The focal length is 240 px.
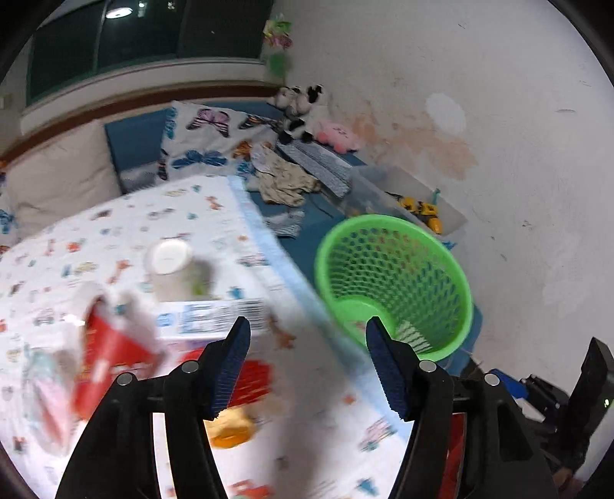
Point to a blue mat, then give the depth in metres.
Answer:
[132, 144], 0.783 metres

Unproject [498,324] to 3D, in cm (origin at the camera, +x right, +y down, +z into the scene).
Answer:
(82.2, 27.3, 73.6)

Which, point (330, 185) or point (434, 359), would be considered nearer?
point (434, 359)

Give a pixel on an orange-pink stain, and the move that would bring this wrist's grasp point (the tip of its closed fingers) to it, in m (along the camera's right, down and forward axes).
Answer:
(422, 141), offset (0.490, -0.538, 0.688)

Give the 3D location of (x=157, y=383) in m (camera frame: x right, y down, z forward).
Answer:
(-0.053, 0.044, 0.063)

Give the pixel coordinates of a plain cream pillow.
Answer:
(57, 172)

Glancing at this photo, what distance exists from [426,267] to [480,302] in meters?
0.65

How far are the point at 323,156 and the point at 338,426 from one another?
1088 millimetres

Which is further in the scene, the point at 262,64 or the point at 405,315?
the point at 262,64

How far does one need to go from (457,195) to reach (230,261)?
88.2 cm

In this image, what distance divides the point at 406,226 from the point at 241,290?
0.31m

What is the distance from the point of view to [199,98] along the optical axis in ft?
3.44

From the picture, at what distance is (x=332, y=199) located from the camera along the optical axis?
3.473 feet

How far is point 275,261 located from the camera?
35.3 cm

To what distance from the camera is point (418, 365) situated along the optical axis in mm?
72

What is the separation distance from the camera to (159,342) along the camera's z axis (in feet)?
0.59

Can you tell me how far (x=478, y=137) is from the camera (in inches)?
24.21

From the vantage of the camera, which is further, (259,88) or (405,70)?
(259,88)

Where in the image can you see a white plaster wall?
(517,127)

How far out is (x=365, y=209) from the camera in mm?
841

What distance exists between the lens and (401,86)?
2.532 feet
